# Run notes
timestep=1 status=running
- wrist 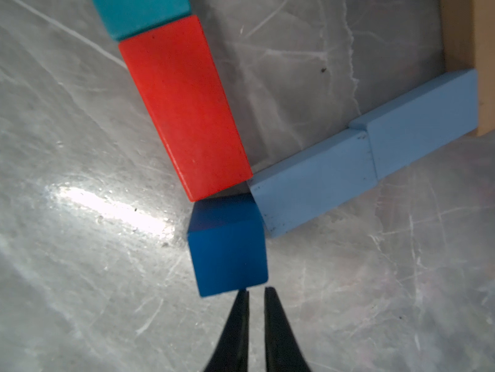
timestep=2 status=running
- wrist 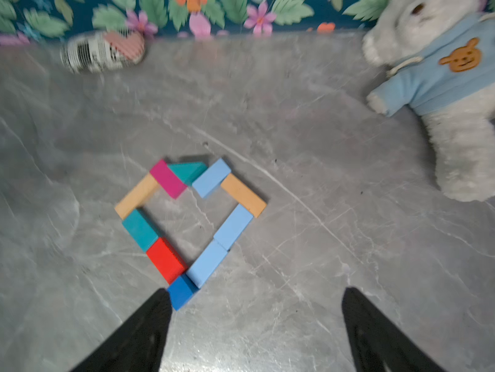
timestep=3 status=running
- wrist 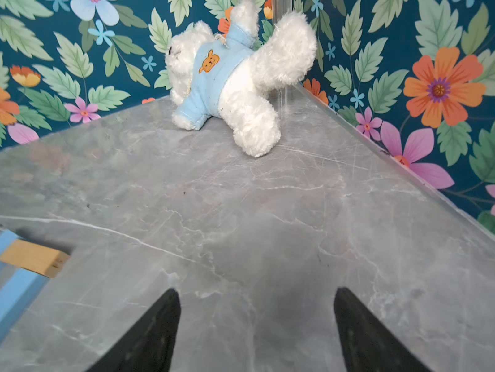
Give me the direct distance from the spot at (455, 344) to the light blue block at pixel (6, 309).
Straight line: 15.7 inches.
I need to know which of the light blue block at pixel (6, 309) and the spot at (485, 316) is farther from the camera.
My answer is the light blue block at pixel (6, 309).
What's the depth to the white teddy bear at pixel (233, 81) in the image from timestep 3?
The depth is 12.4 inches.
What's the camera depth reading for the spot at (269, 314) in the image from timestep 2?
I'd estimate 11.4 inches.
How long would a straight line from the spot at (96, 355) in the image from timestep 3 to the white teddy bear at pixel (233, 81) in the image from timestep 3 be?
I'd say 13.3 inches.
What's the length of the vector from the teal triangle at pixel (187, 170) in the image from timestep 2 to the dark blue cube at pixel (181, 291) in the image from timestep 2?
It comes to 6.3 inches.
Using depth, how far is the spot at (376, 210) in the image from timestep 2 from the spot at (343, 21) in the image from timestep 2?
That's roughly 12.6 inches.
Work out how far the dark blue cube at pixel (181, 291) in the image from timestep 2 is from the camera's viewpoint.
Its depth is about 11.1 inches.
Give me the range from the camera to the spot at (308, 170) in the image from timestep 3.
Close to 11.3 inches.
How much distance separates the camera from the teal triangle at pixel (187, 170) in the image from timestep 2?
Maybe 12.6 inches.
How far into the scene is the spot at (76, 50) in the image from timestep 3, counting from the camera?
The camera is 14.8 inches from the spot at (76, 50) in the image from timestep 3.
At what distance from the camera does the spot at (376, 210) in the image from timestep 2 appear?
I'd say 12.2 inches.
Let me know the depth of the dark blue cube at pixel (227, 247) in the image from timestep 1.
Around 3.2 inches.
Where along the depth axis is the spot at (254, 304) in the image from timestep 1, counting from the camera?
Depth: 5.2 inches.
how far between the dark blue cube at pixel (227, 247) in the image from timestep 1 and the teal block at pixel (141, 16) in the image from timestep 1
They're about 3.2 inches apart.
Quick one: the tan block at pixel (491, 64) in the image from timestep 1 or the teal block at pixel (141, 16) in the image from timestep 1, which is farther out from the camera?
It's the tan block.
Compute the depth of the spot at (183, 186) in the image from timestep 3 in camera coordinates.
Approximately 11.6 inches.
